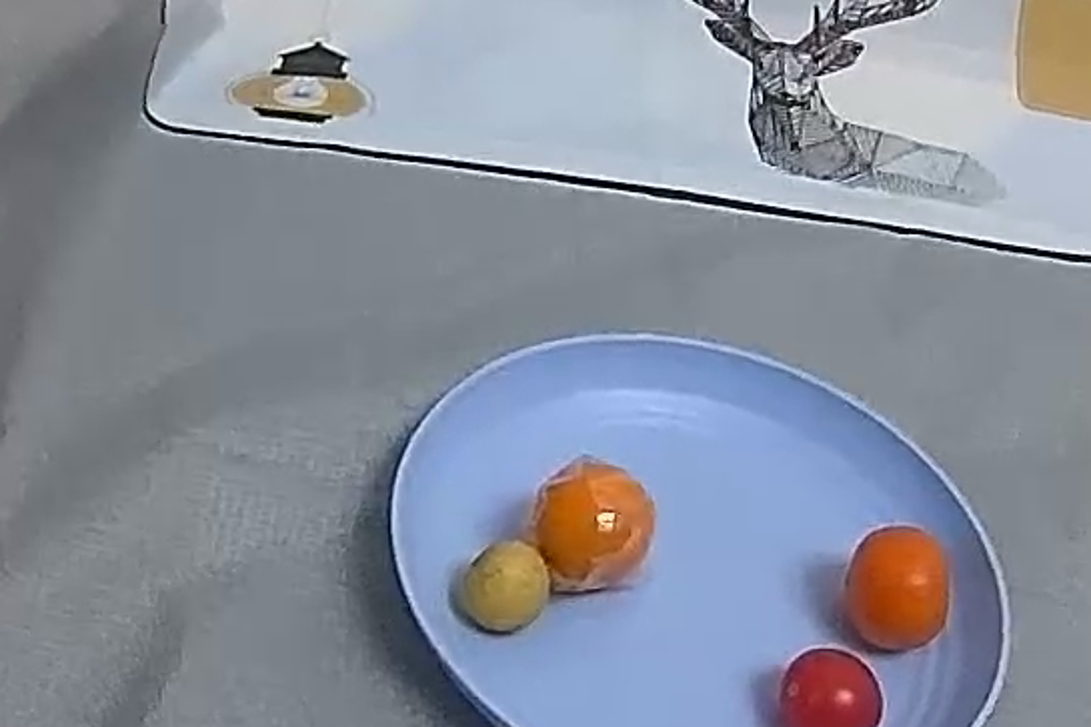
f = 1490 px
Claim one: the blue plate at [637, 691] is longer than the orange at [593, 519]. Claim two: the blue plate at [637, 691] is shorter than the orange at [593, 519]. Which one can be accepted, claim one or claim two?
claim one
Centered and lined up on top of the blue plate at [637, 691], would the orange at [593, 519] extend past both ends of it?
no
